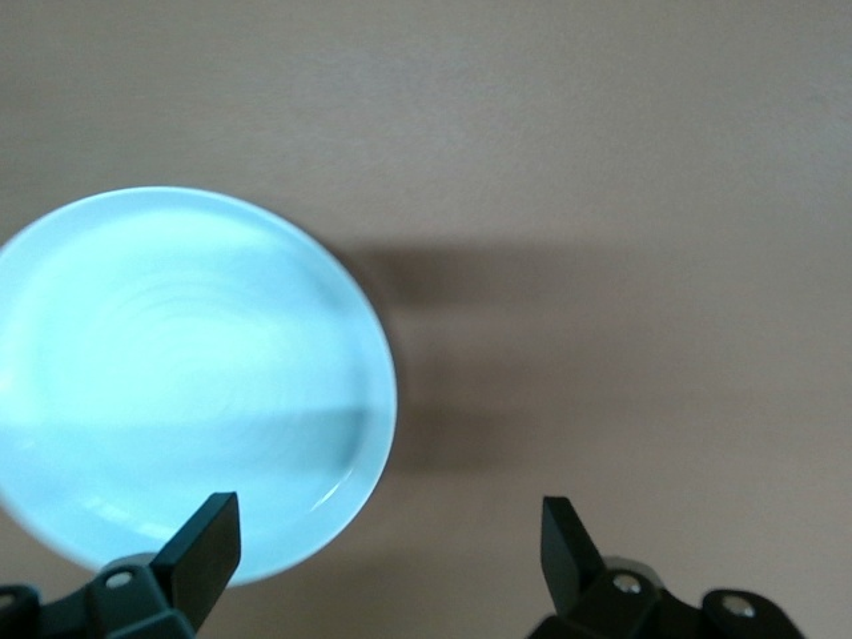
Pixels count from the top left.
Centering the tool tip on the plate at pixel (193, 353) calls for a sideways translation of 9.7 cm left.
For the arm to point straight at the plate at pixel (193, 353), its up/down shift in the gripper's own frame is 3.7 cm up.
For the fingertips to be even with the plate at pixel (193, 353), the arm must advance 7.7 cm.
